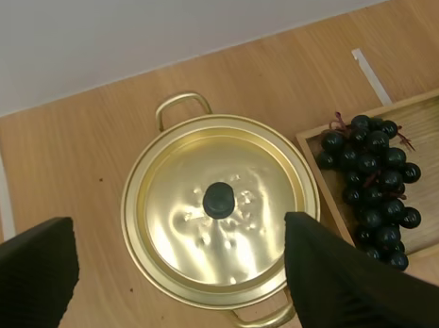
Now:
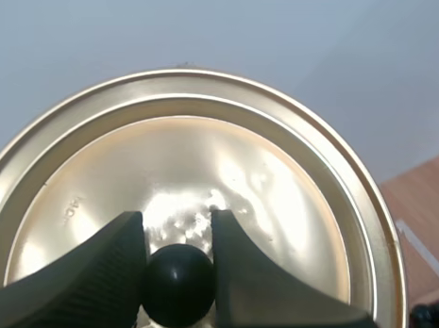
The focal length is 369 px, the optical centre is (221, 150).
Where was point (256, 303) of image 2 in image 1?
on the gripper
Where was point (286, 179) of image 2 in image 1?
out of view
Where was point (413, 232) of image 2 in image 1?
[367, 61]
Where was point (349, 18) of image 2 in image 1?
out of view
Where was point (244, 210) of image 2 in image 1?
out of view
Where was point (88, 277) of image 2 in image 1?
on the gripper
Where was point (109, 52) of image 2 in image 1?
out of view
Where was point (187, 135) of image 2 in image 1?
out of view
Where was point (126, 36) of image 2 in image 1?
out of view
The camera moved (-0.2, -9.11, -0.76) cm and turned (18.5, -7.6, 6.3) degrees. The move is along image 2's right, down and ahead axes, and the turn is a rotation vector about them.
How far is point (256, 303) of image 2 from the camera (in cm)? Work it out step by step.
Same point in image 1: it moves with the camera, so can't triangulate
Depth by eye: about 6.2 cm
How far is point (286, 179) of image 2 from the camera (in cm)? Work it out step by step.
Same point in image 1: out of view, so can't triangulate
Depth by eye: about 15.2 cm
